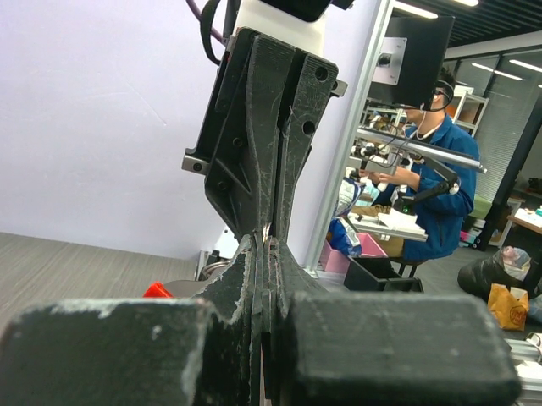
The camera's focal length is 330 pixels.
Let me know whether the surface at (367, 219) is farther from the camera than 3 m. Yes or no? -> No
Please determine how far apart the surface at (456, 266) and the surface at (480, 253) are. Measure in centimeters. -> 91.4 cm
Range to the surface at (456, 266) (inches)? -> 144.3 in
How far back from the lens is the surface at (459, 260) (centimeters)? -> 385.0 cm
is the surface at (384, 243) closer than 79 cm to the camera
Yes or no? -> No
